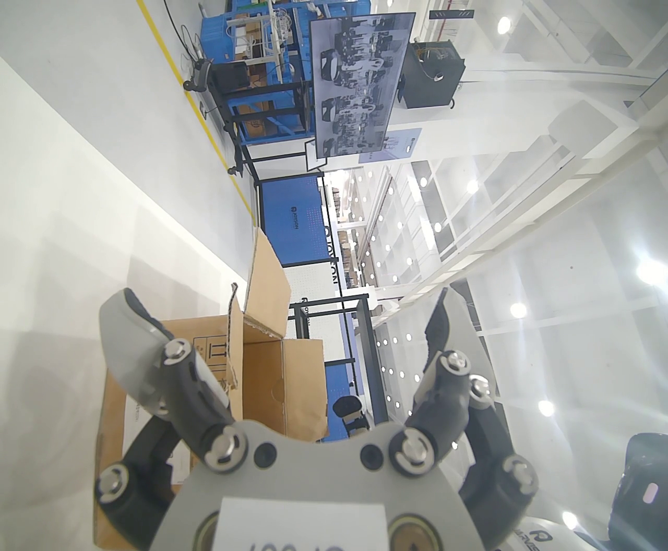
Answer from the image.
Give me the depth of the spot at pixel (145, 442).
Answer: 3.0 in
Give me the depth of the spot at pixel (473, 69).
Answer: 115.6 in
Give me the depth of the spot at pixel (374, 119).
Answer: 103.4 in
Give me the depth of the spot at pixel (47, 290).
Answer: 8.4 in
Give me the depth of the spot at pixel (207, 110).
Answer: 91.9 in
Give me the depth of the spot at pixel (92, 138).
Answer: 39.6 in
